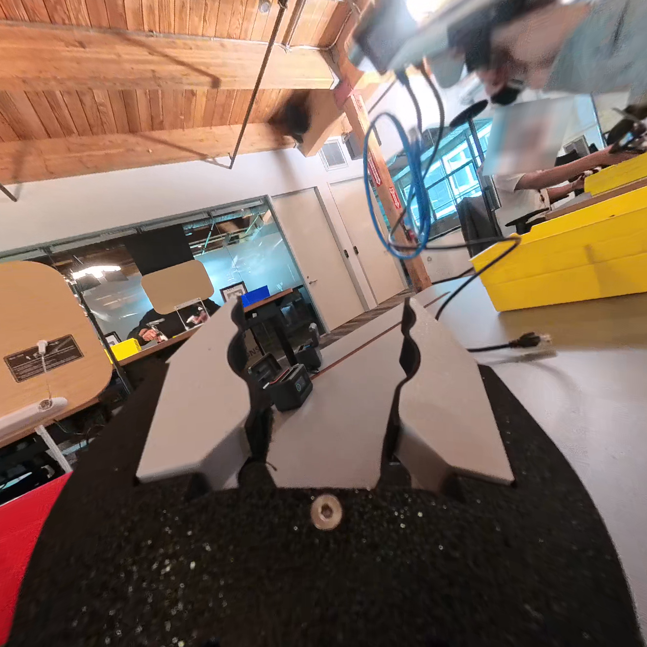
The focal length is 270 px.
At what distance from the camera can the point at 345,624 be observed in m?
0.038

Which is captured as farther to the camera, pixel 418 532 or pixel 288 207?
pixel 288 207

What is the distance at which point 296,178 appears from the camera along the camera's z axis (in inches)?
178.90

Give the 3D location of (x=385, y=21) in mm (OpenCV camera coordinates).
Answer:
(61, -300, 269)

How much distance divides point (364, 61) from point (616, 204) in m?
0.455

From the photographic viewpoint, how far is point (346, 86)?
11.417 feet

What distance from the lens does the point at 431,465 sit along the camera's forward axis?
65mm

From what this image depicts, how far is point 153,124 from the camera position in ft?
11.058

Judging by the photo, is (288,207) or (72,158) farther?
(288,207)

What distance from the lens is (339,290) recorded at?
4840 millimetres

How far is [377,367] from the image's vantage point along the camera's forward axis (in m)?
0.468

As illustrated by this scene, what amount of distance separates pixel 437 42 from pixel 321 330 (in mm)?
4419

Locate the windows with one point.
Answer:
(451, 175)

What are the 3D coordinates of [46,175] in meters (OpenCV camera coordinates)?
(-3.005, -1.610, 2.943)

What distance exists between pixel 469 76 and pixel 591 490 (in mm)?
6247

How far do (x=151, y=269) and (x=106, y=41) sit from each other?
2.332 metres

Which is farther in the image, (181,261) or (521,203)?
(521,203)

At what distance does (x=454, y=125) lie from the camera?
320.3cm
